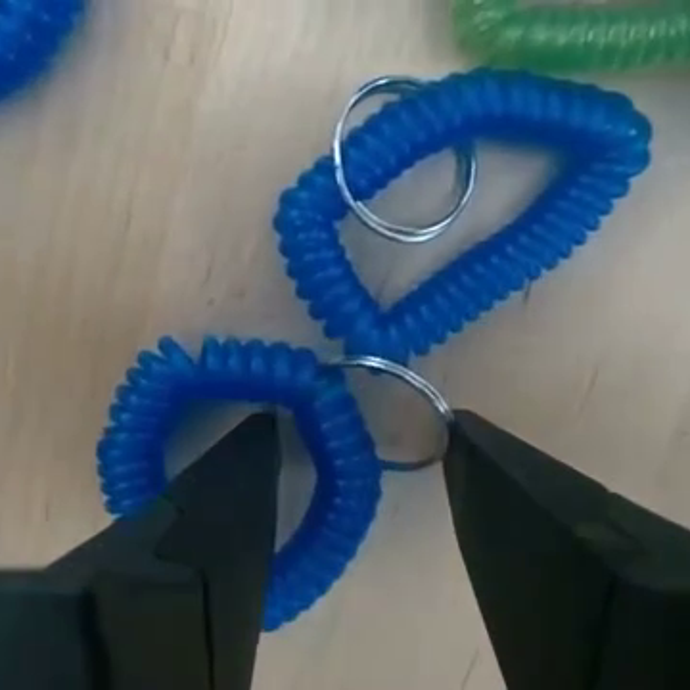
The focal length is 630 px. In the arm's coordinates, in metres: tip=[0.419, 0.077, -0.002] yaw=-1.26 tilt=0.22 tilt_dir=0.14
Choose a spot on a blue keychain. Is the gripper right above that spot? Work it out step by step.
Blue keychain: pixel (560, 115)
Going straight down, the gripper lands at: (355, 451)
Gap right in the picture ≈ 0.026 m
Gap up in the picture ≈ 0.054 m
Picture right, in the arm's axes = (cos(yaw), sin(yaw)) = (cos(-1.26), sin(-1.26)) = (0.306, -0.952)
Picture up, in the arm's axes = (-sin(yaw), cos(yaw)) = (0.952, 0.306)
Move = gap right × picture right + gap up × picture up = 0.026 × (0.306, -0.952) + 0.054 × (0.952, 0.306) = (0.059, -0.008) m
New position = tip + move = (0.419, 0.077) + (0.059, -0.008) = (0.478, 0.069) m
Distance to move = √(0.059² + (-0.008)²) = 0.060 m
Lined up (within 0.02 m)? 0.060 ≥ 0.02, so no
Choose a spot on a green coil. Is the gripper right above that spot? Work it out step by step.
Green coil: pixel (671, 31)
Going straight down, the gripper lands at: (355, 451)
Gap right in the picture ≈ 0.042 m
Gap up in the picture ≈ 0.065 m
Picture right, in the arm's axes = (cos(yaw), sin(yaw)) = (cos(-1.26), sin(-1.26)) = (0.306, -0.952)
Picture up, in the arm's axes = (-sin(yaw), cos(yaw)) = (0.952, 0.306)
Move = gap right × picture right + gap up × picture up = 0.042 × (0.306, -0.952) + 0.065 × (0.952, 0.306) = (0.075, -0.020) m
New position = tip + move = (0.419, 0.077) + (0.075, -0.020) = (0.494, 0.057) m
Distance to move = √(0.075² + (-0.020)²) = 0.078 m
Lined up (within 0.02 m)? 0.078 ≥ 0.02, so no
